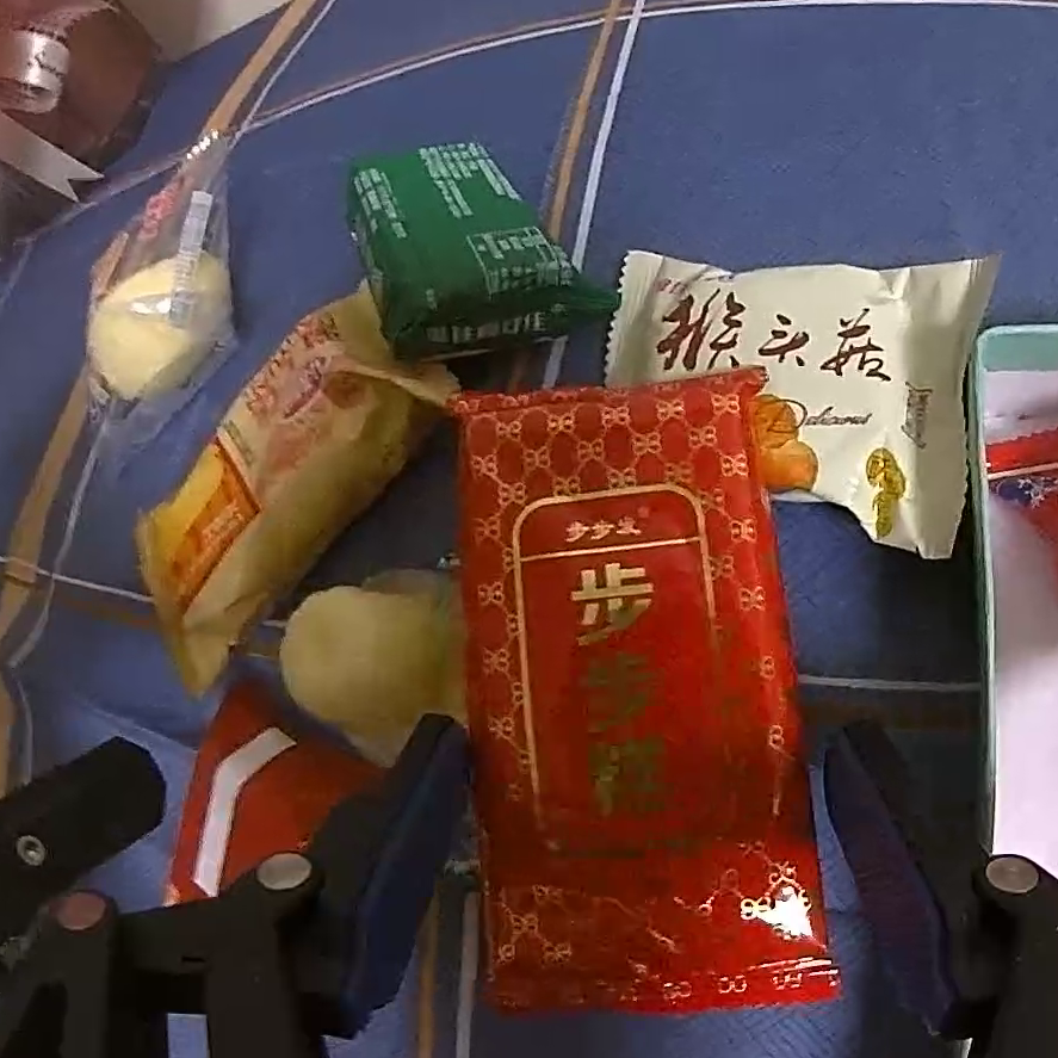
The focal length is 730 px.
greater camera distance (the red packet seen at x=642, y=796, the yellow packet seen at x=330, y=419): yellow packet
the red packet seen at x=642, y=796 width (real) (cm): 5
